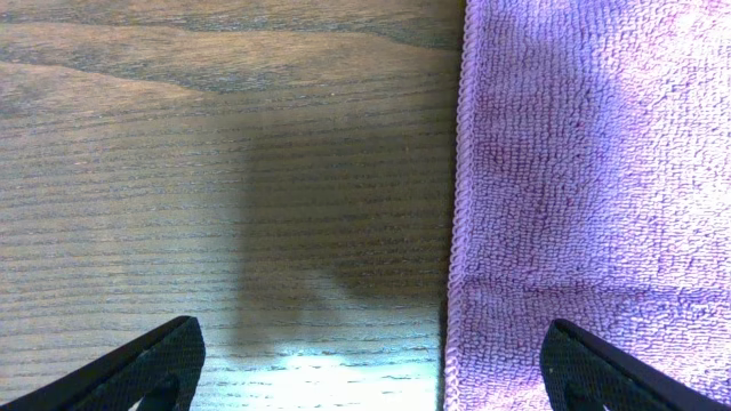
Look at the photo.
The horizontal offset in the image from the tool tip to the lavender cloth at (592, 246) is 7 centimetres right.
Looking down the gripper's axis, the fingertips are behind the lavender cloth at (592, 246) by 3 centimetres.
